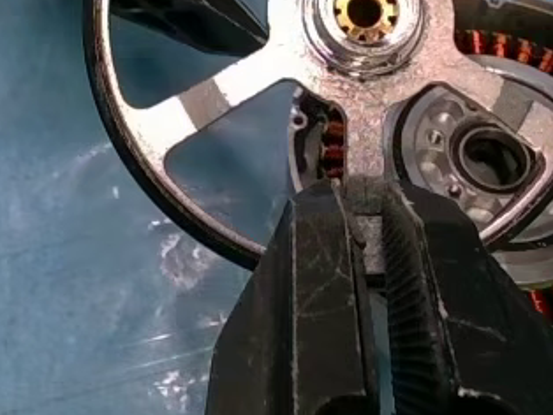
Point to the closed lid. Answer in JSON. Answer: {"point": null}
